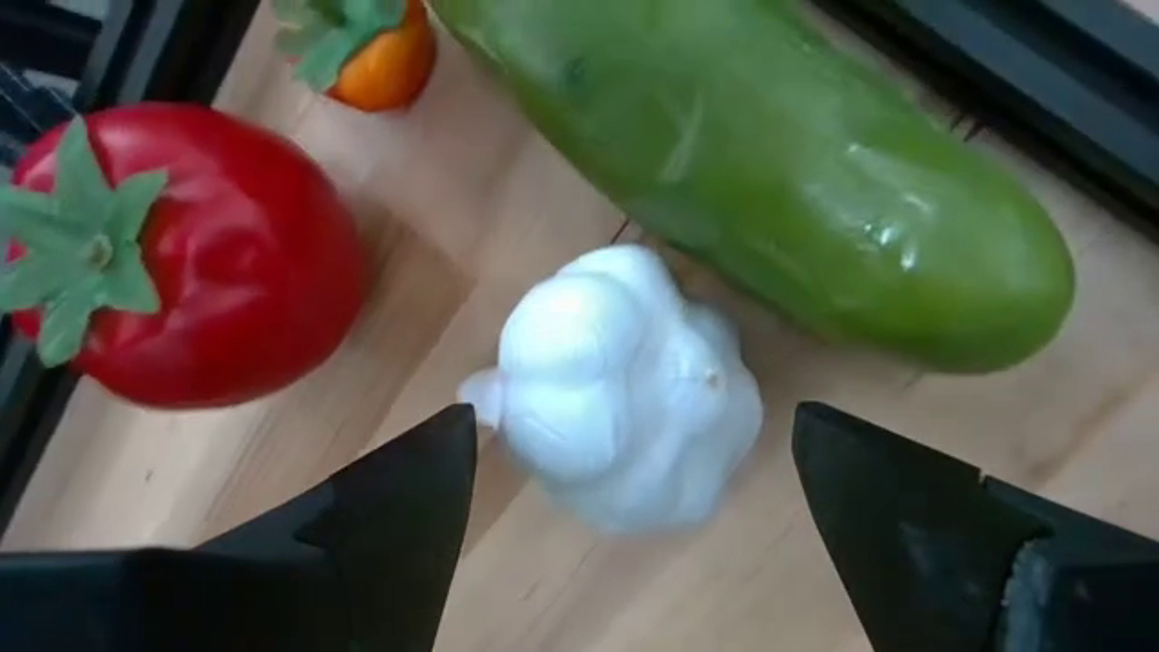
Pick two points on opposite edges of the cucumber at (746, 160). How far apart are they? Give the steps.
True size ≈ 4.8 cm
Edges: (679, 249), (834, 46)
Apparent size = √((834 − 679)² + (249 − 46)²) = 255 px
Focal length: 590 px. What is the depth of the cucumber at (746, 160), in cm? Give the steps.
Depth = focal length × true size ÷ apparent size = 590 × 4.8 ÷ 255 = 11.1 cm
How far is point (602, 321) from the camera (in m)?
0.115
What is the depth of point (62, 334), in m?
0.111
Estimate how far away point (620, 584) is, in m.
0.165
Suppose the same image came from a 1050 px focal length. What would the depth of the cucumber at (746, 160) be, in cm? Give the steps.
Depth = focal length × true size ÷ apparent size = 1050 × 4.8 ÷ 255 = 19.8 cm
